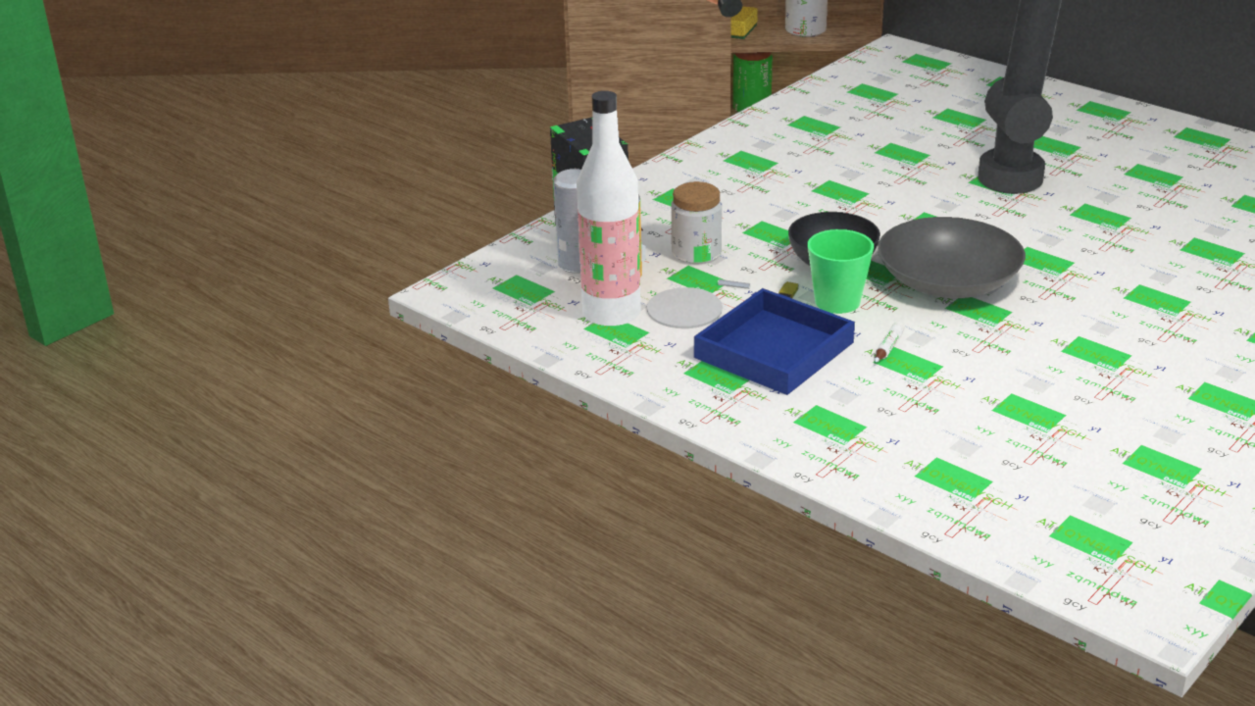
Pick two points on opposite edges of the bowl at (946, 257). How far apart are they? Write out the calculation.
Actual size ≈ 18.7 cm
Edge pixels: (880, 257), (1025, 257)
Size in the image = 1025 − 880 = 145 px
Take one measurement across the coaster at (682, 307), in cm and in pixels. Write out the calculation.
Actual size ≈ 9.7 cm
Edge pixels: (647, 307), (722, 307)
Size in the image = 722 − 647 = 75 px
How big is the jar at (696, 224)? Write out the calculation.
Actual size ≈ 11.0 cm
Edge pixels: (696, 181), (696, 263)
Size in the image = 263 − 181 = 82 px
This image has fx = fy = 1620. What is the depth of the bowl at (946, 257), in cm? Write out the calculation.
Depth = focal length × actual size / size in the image = 1620 × 18.7 / 145 = 208.9 cm
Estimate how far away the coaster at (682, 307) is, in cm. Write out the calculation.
Depth = focal length × actual size / size in the image = 1620 × 9.7 / 75 = 209.5 cm
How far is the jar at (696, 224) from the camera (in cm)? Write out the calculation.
Depth = focal length × actual size / size in the image = 1620 × 11.0 / 82 = 217.3 cm
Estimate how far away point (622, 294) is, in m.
2.05
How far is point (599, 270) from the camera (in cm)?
203.2
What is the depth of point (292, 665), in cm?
291.7
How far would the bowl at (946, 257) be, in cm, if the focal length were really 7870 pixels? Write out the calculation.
Depth = focal length × actual size / size in the image = 7870 × 18.7 / 145 = 1015.0 cm
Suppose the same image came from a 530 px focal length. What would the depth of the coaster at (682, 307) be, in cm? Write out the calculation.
Depth = focal length × actual size / size in the image = 530 × 9.7 / 75 = 68.5 cm
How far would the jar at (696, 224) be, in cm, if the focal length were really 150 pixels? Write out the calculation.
Depth = focal length × actual size / size in the image = 150 × 11.0 / 82 = 20.1 cm
